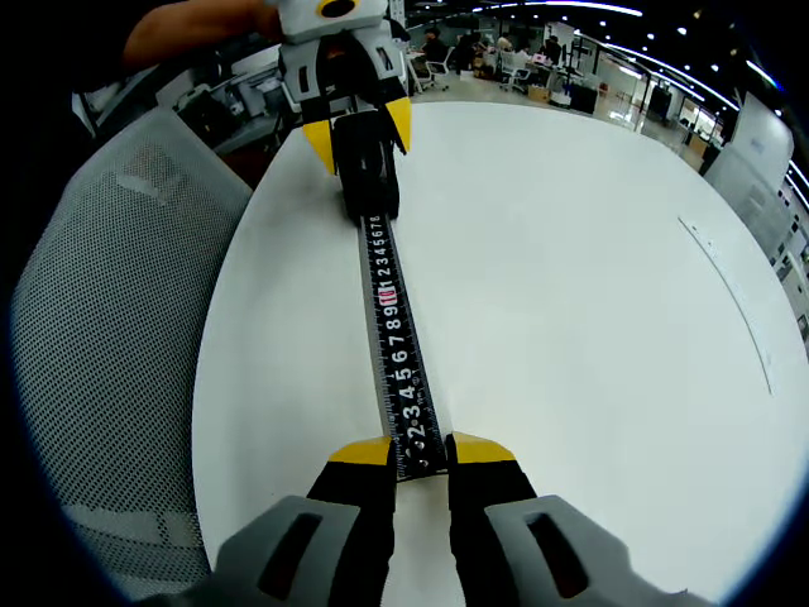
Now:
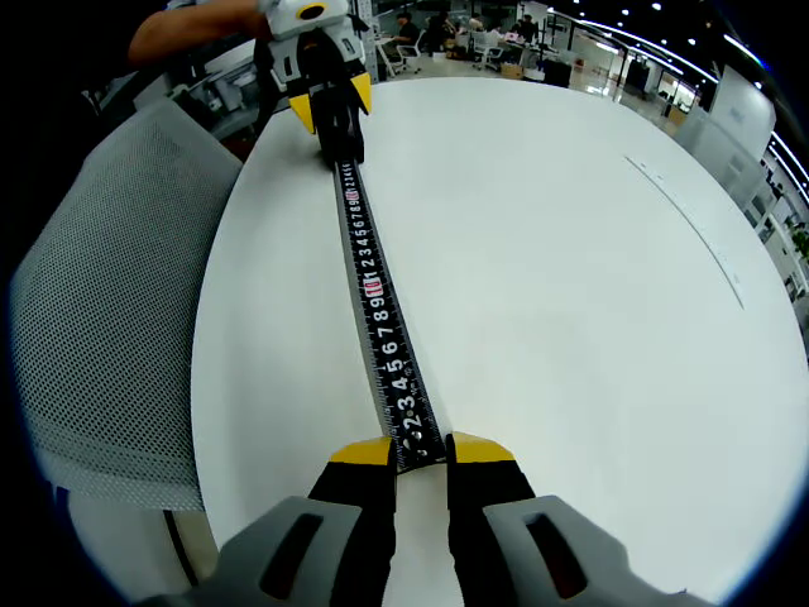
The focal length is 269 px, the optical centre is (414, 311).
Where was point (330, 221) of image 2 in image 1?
[354, 306]
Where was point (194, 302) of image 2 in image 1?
[191, 375]
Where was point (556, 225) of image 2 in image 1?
[621, 326]
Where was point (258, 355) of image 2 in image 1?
[271, 480]
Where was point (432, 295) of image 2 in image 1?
hidden
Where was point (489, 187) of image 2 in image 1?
[551, 269]
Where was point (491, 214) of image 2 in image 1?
[554, 312]
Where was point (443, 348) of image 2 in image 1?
hidden
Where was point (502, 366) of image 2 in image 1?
hidden
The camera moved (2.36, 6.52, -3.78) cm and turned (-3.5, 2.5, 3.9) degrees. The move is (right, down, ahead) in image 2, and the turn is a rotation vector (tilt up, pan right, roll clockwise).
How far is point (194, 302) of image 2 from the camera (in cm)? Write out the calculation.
In image 1: (191, 375)
Lens distortion: too large to triangulate
Estimated depth ≈ 19.6 cm
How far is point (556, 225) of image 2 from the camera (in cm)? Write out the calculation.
In image 1: (621, 326)
Lens distortion: too large to triangulate
Estimated depth ≈ 19.9 cm
